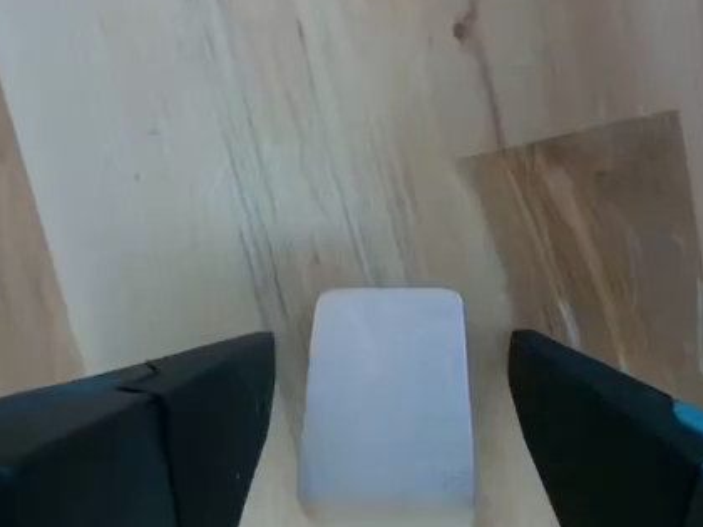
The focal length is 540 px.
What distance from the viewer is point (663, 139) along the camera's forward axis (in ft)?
0.325

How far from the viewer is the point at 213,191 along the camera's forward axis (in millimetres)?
111

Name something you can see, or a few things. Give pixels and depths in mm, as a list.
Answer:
- pale wooden block (387, 395): 94 mm

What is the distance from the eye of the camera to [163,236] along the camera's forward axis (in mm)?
113

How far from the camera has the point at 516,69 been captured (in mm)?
100

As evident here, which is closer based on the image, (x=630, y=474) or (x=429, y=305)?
(x=630, y=474)

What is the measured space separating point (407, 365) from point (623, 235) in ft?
0.156

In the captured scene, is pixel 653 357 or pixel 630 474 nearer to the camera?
pixel 630 474

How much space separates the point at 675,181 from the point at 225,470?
0.303 feet

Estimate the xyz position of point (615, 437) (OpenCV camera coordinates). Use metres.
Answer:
(0.035, 0.023, 0.072)

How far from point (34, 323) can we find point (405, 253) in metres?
0.085

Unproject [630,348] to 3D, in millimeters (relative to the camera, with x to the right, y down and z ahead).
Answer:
(54, 16, 105)

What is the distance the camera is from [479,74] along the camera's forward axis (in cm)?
10.1

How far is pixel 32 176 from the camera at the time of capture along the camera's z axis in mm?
115

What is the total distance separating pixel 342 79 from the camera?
104mm

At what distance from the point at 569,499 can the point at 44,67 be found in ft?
0.421

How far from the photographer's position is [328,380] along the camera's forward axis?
0.096m
